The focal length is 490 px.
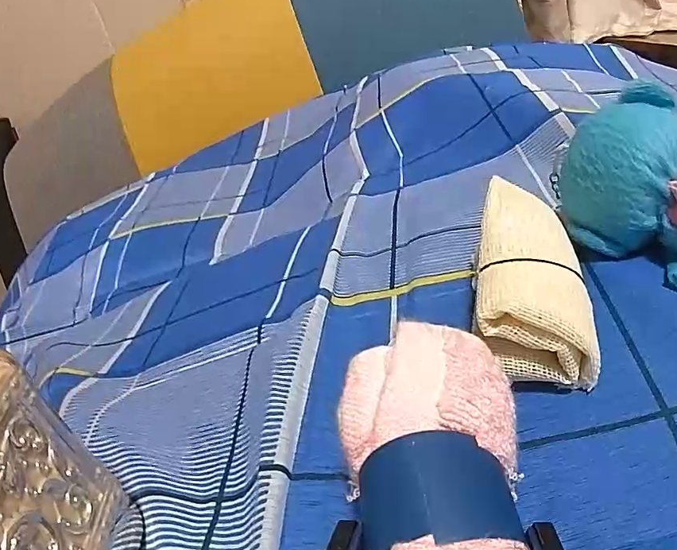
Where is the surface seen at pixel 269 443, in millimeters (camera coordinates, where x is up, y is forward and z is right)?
(-61, 174, -27)

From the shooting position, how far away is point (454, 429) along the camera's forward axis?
0.117 m

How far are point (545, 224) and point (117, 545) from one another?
0.215m

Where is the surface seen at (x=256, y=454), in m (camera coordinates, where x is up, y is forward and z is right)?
(-0.065, 0.173, -0.033)

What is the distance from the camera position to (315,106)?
0.761 metres

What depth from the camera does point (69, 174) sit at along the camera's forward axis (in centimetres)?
92.7

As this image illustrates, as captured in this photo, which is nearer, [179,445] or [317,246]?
[179,445]

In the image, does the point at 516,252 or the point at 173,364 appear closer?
the point at 516,252

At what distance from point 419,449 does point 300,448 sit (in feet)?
0.225

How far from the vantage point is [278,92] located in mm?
832

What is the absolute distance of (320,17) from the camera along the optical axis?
31.37 inches

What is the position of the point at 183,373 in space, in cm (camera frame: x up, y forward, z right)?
(-5.0, 25.9, -8.7)

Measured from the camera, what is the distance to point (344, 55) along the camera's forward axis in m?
0.806

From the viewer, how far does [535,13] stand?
0.833 m

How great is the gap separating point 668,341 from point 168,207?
592 millimetres

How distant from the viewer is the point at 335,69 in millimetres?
814

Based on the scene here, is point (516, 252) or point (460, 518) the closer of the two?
point (460, 518)

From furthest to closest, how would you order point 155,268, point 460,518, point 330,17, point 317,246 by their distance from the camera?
point 330,17 → point 155,268 → point 317,246 → point 460,518

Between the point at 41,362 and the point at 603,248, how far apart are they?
0.436m

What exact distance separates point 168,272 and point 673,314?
46.5 centimetres

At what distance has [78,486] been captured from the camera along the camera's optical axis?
0.142m

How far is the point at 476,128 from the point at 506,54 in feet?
0.660

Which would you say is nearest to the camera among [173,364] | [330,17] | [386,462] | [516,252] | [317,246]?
[386,462]
